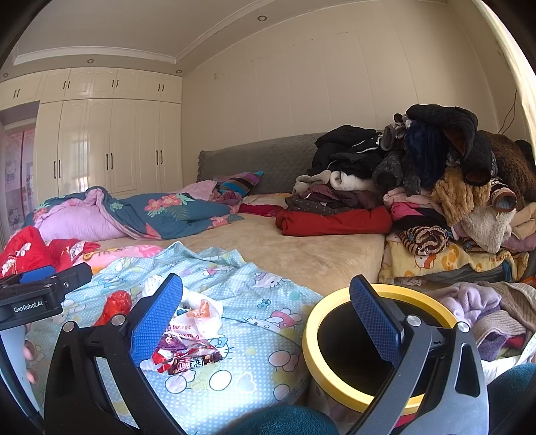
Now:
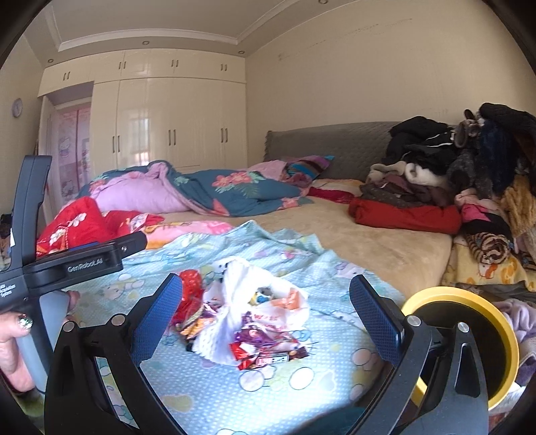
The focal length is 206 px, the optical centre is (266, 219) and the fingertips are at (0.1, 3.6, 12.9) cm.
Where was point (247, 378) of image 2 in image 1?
[172, 382]
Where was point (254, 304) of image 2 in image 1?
[173, 316]
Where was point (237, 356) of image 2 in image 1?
[155, 360]
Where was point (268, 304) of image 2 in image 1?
[183, 316]
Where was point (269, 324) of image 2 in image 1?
[186, 333]
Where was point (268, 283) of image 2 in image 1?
[185, 298]
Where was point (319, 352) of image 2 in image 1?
[235, 356]
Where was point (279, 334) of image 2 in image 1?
[196, 342]
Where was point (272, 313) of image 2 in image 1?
[186, 323]
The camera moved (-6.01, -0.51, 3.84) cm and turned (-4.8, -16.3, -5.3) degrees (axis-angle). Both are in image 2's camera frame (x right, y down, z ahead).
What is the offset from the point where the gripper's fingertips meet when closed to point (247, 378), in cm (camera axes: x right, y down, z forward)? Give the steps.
Match in image 1: (172, 382)
Lens distortion: too large to triangulate
Depth by eye ~ 19.3 cm
Right of the camera ~ -2.3 cm
Down from the camera ~ 19.2 cm
From the fingertips = (right, down, depth) - fingertips = (-2.3, 19.2, 19.3) - (0.1, 3.6, 12.9) = (-2.4, 15.6, 6.4) cm
Between the fingers? no
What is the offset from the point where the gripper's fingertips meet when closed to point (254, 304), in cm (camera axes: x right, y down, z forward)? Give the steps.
Match in image 1: (173, 316)
Lens distortion: too large to triangulate
Depth by eye ~ 30.2 cm
Right of the camera ~ -1.9 cm
Down from the camera ~ 13.2 cm
From the fingertips = (right, down, depth) - fingertips = (-1.9, 13.2, 30.2) - (0.1, 3.6, 12.9) = (-2.0, 9.6, 17.3) cm
Between the fingers? no
